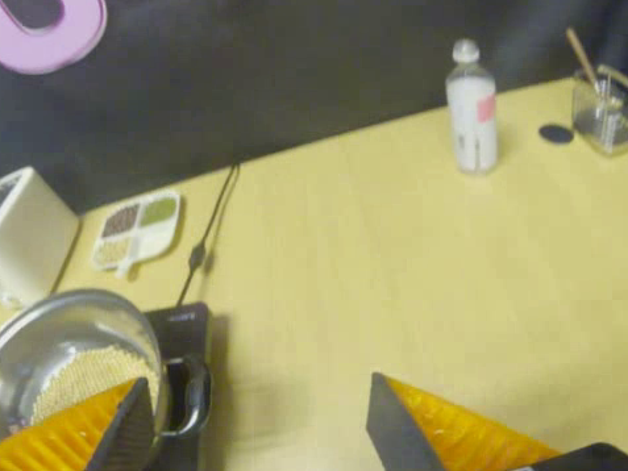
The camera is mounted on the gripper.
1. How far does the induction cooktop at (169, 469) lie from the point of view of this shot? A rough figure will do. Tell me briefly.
The depth of the induction cooktop at (169, 469) is 12 inches.
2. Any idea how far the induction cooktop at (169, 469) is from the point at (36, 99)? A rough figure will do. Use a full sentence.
Taking depth into account, the induction cooktop at (169, 469) and the point at (36, 99) are 25 inches apart.
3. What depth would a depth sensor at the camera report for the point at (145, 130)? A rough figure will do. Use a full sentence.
From the lens, the point at (145, 130) is about 25 inches away.
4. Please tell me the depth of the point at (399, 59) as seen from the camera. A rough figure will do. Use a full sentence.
The point at (399, 59) has a depth from the camera of 23 inches.
